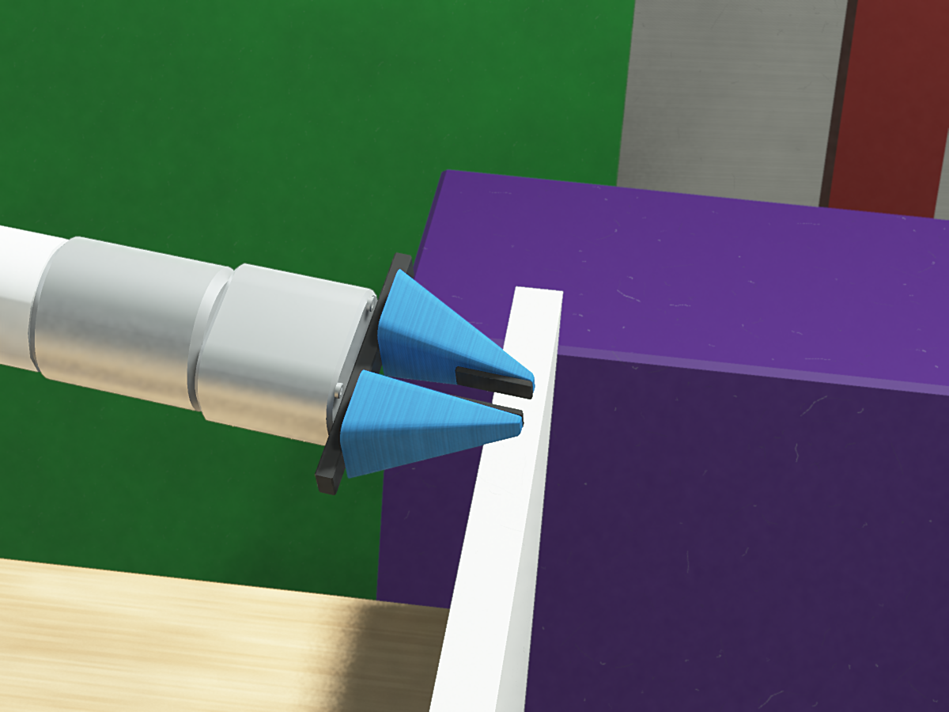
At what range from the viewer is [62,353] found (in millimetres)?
794

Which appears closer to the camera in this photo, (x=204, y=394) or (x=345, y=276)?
(x=204, y=394)

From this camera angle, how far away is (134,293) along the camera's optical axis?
787 millimetres

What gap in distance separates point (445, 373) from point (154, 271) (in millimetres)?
100

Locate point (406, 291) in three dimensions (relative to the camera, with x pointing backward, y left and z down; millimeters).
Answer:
(-792, 22, -21)

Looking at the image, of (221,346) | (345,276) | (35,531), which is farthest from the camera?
(35,531)

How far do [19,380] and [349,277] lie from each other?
283mm

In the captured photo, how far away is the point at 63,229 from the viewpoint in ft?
6.100

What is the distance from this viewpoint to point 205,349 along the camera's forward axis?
0.781 m

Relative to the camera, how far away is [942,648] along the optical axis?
146.8 centimetres

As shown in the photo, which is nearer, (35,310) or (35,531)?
(35,310)

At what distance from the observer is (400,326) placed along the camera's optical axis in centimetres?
78.5

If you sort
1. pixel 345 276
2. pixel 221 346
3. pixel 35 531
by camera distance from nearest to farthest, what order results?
pixel 221 346, pixel 345 276, pixel 35 531

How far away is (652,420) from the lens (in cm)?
142.0

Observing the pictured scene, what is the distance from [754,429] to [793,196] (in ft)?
6.286

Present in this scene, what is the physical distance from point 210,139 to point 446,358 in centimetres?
105.8

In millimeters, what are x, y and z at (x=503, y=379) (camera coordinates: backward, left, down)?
(-784, -9, 7)

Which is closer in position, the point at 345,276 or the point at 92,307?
the point at 92,307

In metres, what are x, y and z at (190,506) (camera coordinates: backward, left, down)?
(-1.955, 0.227, 0.121)

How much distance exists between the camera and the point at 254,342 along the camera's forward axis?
780 mm

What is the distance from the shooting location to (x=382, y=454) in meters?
0.777

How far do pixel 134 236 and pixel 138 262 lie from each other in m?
1.072

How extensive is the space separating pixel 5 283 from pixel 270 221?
1046mm
